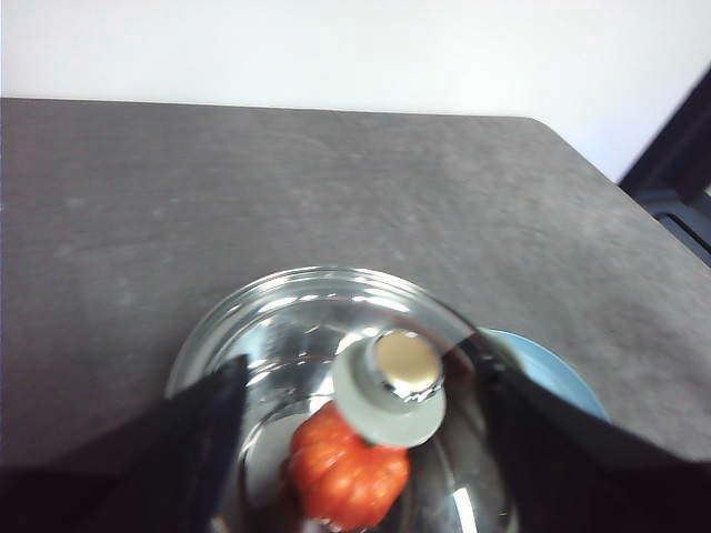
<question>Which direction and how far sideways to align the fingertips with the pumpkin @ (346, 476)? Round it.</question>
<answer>Around 1 cm to the left.</answer>
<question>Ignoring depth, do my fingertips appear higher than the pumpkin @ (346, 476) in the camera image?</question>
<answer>Yes.</answer>
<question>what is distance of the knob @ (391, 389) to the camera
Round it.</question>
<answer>I'd say 26 cm.</answer>
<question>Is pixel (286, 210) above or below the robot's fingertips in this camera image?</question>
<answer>In the camera image, pixel (286, 210) is above the robot's fingertips.</answer>
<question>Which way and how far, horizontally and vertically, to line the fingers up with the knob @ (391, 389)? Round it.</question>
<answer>1 cm to the right and 8 cm down, roughly.</answer>
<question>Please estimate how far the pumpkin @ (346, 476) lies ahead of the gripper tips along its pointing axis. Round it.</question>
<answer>13 cm or so.</answer>
